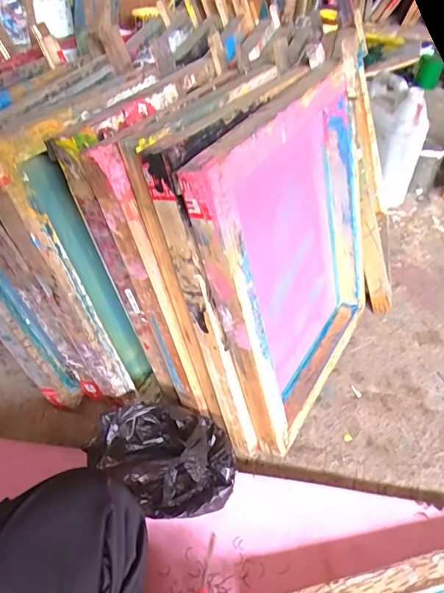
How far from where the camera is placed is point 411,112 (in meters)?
1.038

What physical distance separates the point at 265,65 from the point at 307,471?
60.7cm

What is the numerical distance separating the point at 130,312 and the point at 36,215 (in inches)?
7.39

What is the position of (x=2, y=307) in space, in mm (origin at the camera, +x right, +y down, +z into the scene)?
(-302, 16, 623)

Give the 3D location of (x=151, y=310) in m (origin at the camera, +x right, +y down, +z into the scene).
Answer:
(-0.093, 0.018, 0.596)

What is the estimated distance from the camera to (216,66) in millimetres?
690

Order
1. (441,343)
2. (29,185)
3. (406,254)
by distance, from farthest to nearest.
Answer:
(406,254) > (441,343) > (29,185)

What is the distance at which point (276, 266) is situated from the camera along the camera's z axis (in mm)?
647

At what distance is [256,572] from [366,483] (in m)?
0.212

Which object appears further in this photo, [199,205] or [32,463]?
[32,463]

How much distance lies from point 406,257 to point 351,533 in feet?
2.231

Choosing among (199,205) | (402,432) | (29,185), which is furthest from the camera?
(402,432)

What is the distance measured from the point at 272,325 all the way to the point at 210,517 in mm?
277

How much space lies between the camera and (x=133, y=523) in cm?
48.9

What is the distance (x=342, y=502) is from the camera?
637 mm

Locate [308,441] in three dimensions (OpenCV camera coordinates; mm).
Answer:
(139, 234, 728)

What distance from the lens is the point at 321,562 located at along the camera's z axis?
57.6cm

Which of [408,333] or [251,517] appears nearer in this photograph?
[251,517]

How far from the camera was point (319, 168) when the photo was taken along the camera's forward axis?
68.9 centimetres

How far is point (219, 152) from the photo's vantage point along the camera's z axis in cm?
44.4

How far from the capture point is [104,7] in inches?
30.53

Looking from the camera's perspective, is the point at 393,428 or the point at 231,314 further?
the point at 393,428

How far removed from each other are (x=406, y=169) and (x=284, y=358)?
27.20 inches
